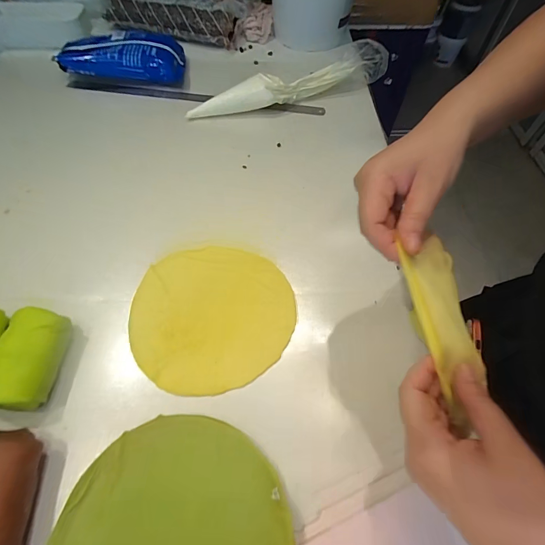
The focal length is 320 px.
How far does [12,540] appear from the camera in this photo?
264 mm

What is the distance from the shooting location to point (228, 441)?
0.329 metres

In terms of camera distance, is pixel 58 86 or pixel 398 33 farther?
pixel 398 33

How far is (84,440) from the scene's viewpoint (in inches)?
13.04

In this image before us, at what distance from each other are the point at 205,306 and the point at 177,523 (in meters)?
0.220

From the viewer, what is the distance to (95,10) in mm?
770

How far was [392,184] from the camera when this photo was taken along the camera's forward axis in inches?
9.53

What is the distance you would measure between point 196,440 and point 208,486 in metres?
0.042

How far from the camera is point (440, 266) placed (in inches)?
9.99

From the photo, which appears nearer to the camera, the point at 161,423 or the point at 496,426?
the point at 496,426

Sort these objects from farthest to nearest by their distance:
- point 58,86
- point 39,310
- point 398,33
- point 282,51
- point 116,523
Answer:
point 398,33
point 282,51
point 58,86
point 39,310
point 116,523

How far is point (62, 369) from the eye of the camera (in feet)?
1.204

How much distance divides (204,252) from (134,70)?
1.471 ft

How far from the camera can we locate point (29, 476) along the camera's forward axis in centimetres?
29.2

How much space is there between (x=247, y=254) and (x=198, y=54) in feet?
1.855

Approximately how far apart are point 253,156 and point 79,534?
1.743 feet

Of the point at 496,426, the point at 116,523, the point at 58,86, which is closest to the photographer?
the point at 496,426

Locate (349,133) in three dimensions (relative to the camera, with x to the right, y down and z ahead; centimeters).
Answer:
(14.5, -26.2, 61.0)

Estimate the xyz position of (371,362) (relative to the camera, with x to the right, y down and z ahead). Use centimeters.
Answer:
(11.5, 10.5, 37.7)

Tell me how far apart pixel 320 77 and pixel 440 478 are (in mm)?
671

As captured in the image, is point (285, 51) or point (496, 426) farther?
point (285, 51)

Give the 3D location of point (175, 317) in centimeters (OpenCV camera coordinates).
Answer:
(-12.1, 5.6, 40.5)

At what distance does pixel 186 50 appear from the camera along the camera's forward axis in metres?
0.730
